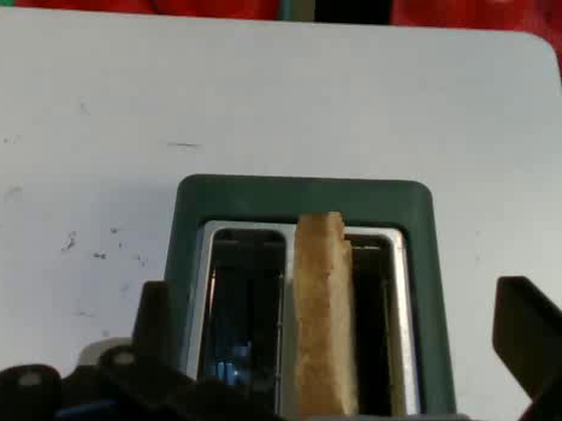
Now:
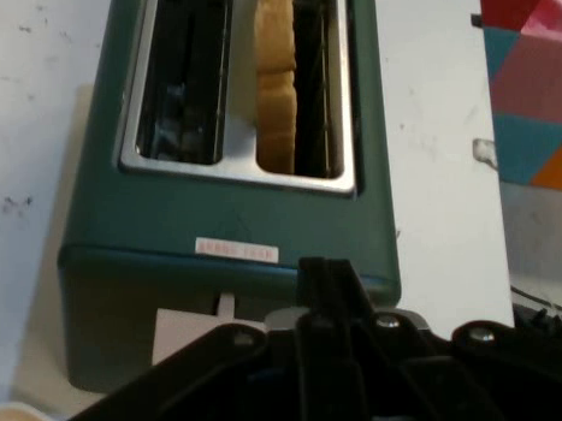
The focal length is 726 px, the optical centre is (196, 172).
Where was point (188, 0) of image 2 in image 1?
[243, 271]
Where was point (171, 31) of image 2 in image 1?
[231, 295]
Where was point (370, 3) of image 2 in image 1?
[433, 282]
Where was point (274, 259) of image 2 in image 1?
out of view
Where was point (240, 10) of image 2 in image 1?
[291, 306]
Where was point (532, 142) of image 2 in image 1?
out of view
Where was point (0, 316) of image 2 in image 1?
out of view
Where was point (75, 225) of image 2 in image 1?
out of view
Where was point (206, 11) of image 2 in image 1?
[263, 279]
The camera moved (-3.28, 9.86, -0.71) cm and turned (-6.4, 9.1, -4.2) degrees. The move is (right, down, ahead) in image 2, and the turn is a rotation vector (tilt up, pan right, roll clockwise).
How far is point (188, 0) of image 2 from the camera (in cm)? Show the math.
Match in image 1: (243, 271)
Lens distortion: small
Corrected for the turn = (243, 271) rotated by (6.4, -9.1, 4.2) degrees = (123, 188)
Shift in y = 188 - 0 = 188 px
Pixels from centre = 188 - 172 = 16 px
Depth = (focal length · move down - pixels from centre · move ahead) / shift = (726 · 9.86 - 16 · (-0.71)) / 188 = (7158.36 - (-11.36)) / 188 = 7169.72 / 188 = 38.1 cm
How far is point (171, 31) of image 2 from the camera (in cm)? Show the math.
Match in image 1: (231, 295)
Lens distortion: small
Corrected for the turn = (231, 295) rotated by (6.4, -9.1, 4.2) degrees = (109, 211)
Shift in y = 211 - 31 = 180 px
Pixels from centre = 211 - 172 = 39 px
Depth = (focal length · move down - pixels from centre · move ahead) / shift = (726 · 9.86 - 39 · (-0.71)) / 180 = (7158.36 - (-27.69)) / 180 = 7186.05 / 180 = 39.9 cm
